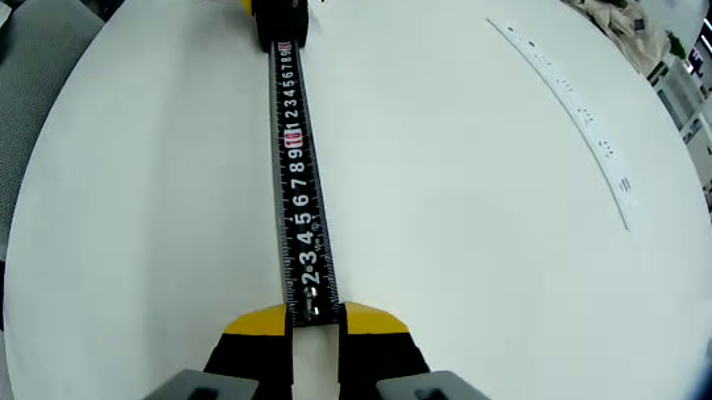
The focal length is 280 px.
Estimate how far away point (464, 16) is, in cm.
26.8
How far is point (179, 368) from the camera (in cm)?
10.8
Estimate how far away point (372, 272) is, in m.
0.134
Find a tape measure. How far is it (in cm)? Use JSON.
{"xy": [311, 299], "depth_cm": 11.5}
